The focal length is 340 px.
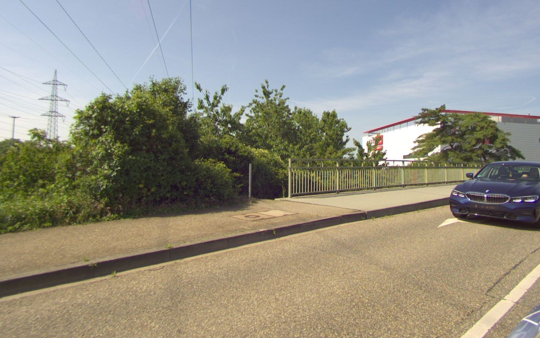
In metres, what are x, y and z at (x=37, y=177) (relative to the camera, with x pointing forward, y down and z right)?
(7.74, 0.18, -5.39)

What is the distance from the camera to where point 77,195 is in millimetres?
7128

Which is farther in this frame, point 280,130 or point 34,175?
point 280,130

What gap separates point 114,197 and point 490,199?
8.29 m

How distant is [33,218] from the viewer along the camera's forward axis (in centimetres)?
611

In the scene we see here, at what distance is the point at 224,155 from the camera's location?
36.4ft

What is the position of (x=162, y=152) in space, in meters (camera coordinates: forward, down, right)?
(8.19, -0.38, -2.62)

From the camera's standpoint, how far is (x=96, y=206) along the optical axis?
6.92m

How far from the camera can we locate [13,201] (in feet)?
21.5

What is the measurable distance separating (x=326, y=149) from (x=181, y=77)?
39.4ft

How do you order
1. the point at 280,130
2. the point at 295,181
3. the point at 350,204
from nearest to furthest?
1. the point at 350,204
2. the point at 295,181
3. the point at 280,130

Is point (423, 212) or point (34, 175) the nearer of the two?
point (34, 175)

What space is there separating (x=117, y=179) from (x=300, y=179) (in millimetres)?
5776

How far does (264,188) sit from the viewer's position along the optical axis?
491 inches

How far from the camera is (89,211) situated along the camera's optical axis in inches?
266

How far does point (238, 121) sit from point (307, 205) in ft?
27.6

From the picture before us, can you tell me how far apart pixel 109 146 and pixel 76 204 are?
1331 millimetres

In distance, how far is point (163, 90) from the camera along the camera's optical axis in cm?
1088

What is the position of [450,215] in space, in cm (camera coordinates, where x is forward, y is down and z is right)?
(888, 112, 460)

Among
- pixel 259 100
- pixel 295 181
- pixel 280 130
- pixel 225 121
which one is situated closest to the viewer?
pixel 295 181

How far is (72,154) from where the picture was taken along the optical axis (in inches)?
299

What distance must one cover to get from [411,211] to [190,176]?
601 centimetres

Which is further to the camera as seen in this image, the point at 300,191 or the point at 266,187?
the point at 266,187
